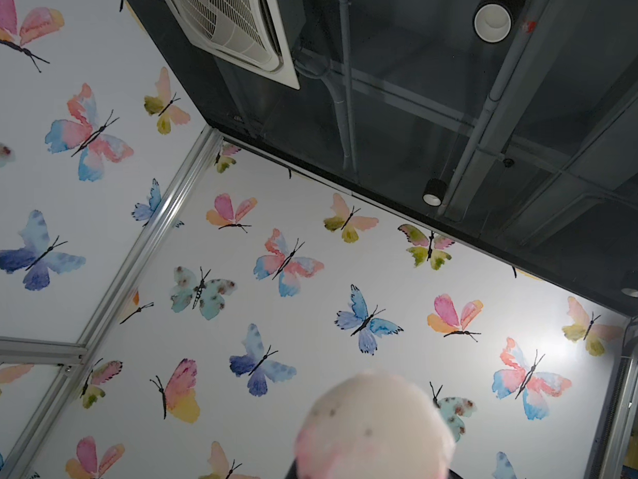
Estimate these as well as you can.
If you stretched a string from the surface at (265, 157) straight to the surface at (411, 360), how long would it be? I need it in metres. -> I get 0.555 m.
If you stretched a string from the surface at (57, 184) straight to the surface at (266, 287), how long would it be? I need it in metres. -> I get 0.389 m.
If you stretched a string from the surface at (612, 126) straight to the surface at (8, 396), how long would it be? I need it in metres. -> I get 2.763 m.
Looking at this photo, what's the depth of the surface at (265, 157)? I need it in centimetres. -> Depth: 87.8 cm.
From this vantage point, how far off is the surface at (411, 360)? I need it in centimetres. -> That's 68.6 cm.
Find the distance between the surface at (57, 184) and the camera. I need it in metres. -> The depth is 0.636 m.
